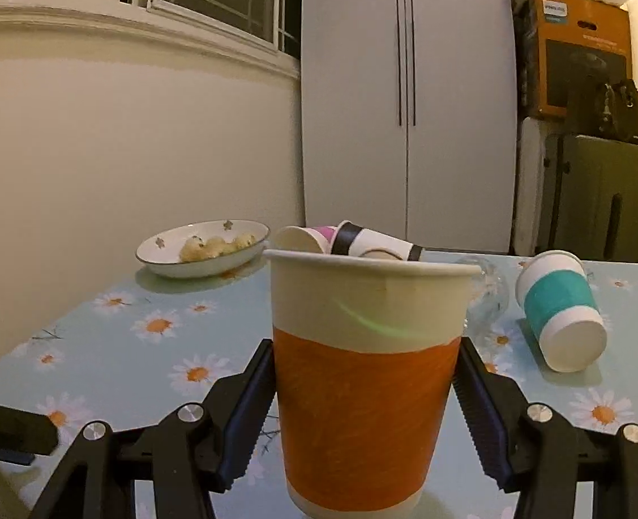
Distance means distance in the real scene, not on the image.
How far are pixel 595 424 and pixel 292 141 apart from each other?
5.315 ft

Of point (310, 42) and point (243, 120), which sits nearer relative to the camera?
point (243, 120)

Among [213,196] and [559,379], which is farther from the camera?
[213,196]

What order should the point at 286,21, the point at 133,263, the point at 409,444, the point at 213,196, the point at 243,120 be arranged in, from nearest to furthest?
the point at 409,444 < the point at 133,263 < the point at 213,196 < the point at 243,120 < the point at 286,21

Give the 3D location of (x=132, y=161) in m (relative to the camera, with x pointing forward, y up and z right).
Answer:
(0.740, 0.235, -0.461)

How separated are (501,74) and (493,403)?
1.599m

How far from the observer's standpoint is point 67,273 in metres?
0.587

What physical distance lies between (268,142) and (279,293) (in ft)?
4.581

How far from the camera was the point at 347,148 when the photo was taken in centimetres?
156.1

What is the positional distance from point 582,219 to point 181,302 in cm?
114.0

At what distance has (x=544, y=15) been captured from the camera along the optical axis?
83.9cm

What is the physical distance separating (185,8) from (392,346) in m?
1.092

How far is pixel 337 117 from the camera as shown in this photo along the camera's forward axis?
1.527m

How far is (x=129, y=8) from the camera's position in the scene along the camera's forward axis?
572 mm

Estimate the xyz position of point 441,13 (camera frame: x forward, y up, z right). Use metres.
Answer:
(1.200, 1.106, 0.507)

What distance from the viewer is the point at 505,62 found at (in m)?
1.182

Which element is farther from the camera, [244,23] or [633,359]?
[244,23]

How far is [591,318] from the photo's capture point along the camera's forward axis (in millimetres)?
188

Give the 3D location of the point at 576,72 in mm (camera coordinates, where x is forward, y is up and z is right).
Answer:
(877, 703, 917)

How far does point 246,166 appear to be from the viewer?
125.6 centimetres

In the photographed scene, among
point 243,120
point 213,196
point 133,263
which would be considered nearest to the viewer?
point 133,263

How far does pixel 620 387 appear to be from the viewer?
17.5 cm

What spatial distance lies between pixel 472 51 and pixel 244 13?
0.983 metres
